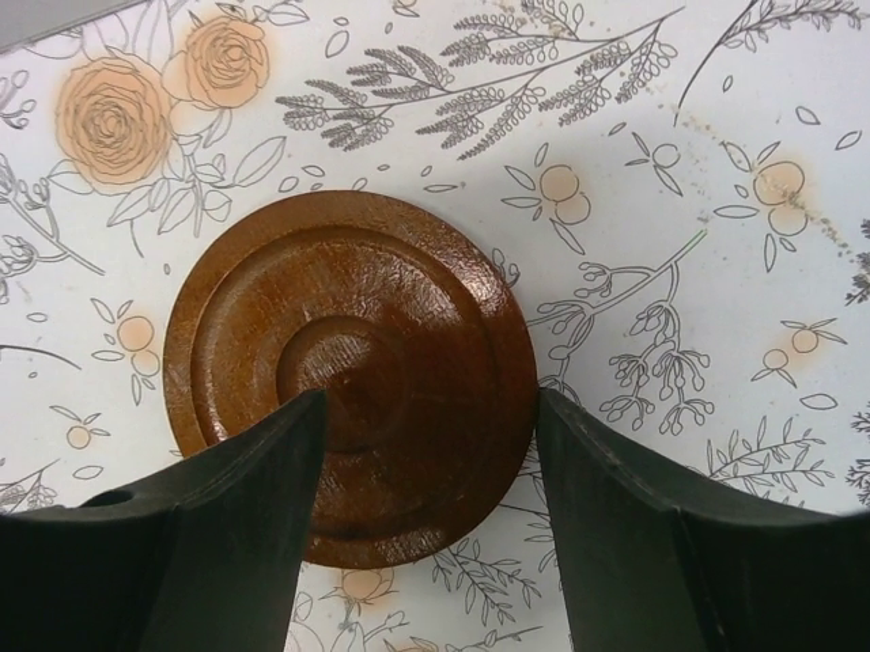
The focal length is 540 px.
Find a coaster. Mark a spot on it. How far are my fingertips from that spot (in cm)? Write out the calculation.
Where the fingertips would meet: pixel (430, 400), depth ≈ 14.9 cm
Coaster: pixel (351, 295), depth ≈ 15.0 cm
Forward = object depth − fingertip depth = 15.0 − 14.9 = 0.1 cm
Right of the fingertips ≈ -2.2 cm
Down from the fingertips ≈ -2.9 cm
Distance = √(forward² + right² + down²) = √(0.1² + (-2.2)² + (-2.9)²) = 3.6 cm
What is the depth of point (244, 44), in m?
0.155
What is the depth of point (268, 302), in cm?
15.3
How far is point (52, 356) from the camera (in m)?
0.174
